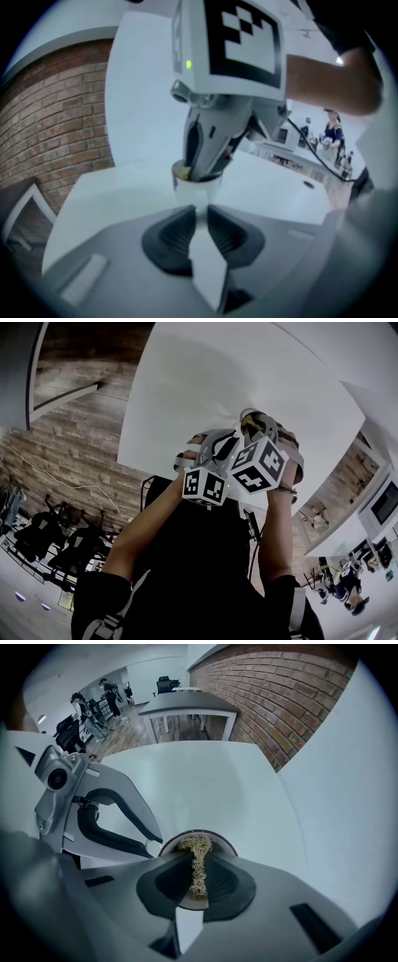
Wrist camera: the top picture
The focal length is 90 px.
(1) Which is closer to where the photo was taken from, pixel 155,169 or the cup at pixel 198,190?
Solution: The cup at pixel 198,190.
(2) how far away is pixel 206,237 from the camera in this shot
Solution: 12.8 cm.
(3) Identify the one closer to the camera: pixel 270,177 or pixel 114,183.
Solution: Pixel 114,183.
(4) How far is pixel 127,203 from where the picture was taken?
Solution: 16.4 cm.
